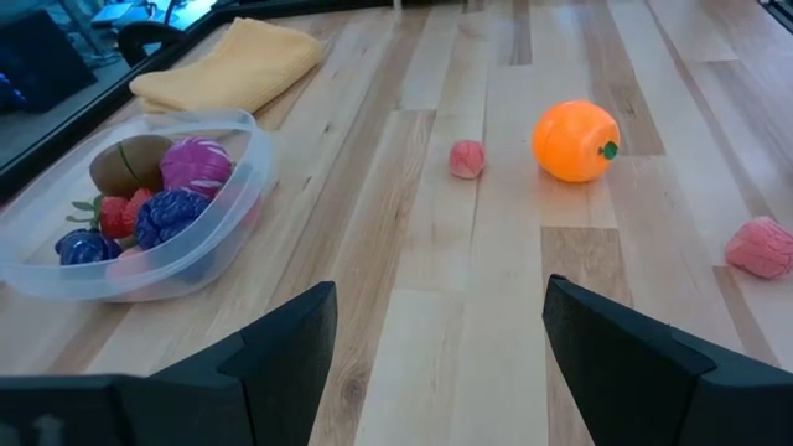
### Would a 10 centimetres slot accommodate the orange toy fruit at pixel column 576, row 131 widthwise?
Yes

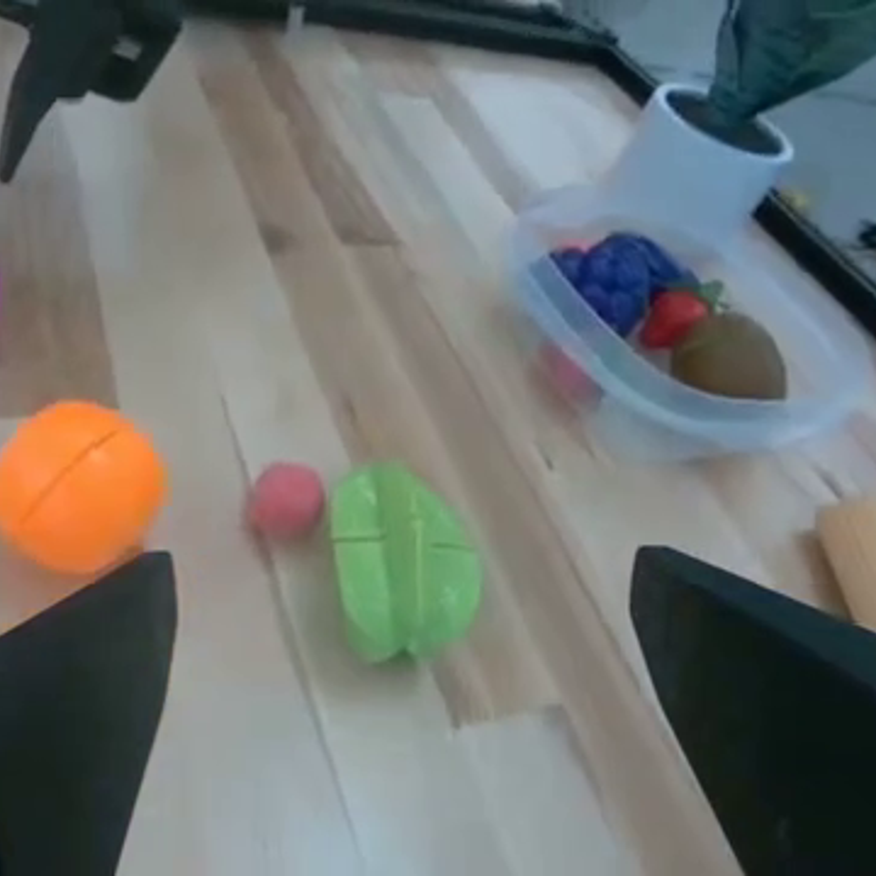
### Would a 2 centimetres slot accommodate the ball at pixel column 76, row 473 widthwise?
No

